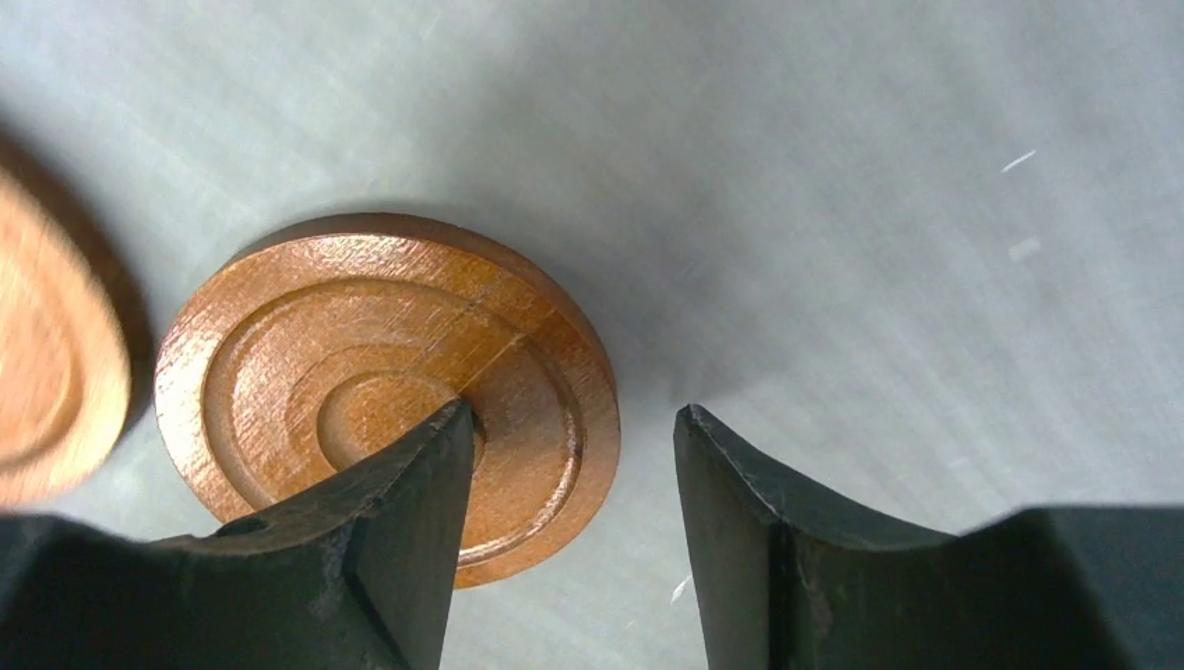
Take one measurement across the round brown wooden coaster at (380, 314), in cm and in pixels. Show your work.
Actual size ≈ 10.5 cm
Opposite edges: (172, 326), (618, 451)
Apparent size = √((618 − 172)² + (451 − 326)²) = 463 px
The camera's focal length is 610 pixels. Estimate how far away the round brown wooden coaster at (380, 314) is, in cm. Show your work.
Depth = focal length × actual size ÷ apparent size = 610 × 10.5 ÷ 463 = 13.8 cm
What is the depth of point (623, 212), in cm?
12.8
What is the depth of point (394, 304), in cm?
13.0
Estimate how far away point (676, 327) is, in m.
0.14
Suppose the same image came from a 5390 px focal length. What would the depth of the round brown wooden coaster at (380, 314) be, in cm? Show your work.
Depth = focal length × actual size ÷ apparent size = 5390 × 10.5 ÷ 463 = 122.2 cm
